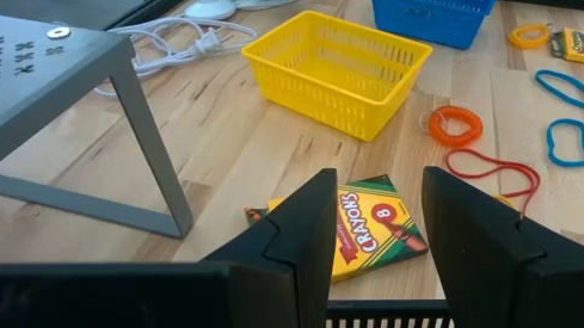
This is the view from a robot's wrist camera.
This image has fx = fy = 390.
Which direction, left or right, do you sweep the orange coil to get it farther from the gripper, as the camera sees it?
A) right
B) left
-> A
Bucketing x into two bins where bin 0 is the right half, which does the orange coil fall in, column 1 or column 0?
A) column 0
B) column 1
-> A
